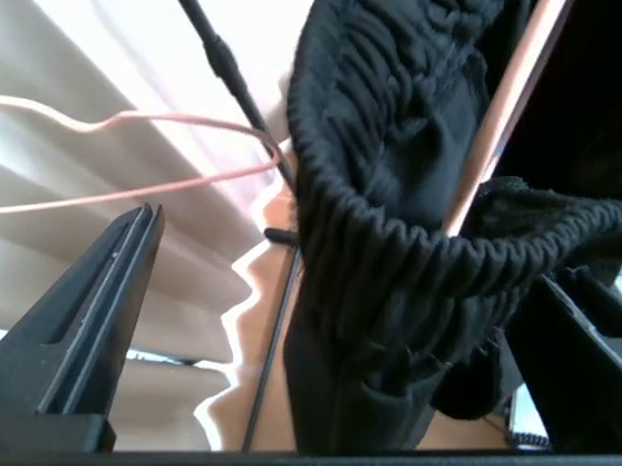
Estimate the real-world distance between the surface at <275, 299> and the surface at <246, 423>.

around 355 mm

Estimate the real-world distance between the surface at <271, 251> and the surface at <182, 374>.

around 487 mm

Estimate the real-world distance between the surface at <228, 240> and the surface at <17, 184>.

around 619 mm

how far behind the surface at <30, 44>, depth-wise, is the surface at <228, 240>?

around 604 mm

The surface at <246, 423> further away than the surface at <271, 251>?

no

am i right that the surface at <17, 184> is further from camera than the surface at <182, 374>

no

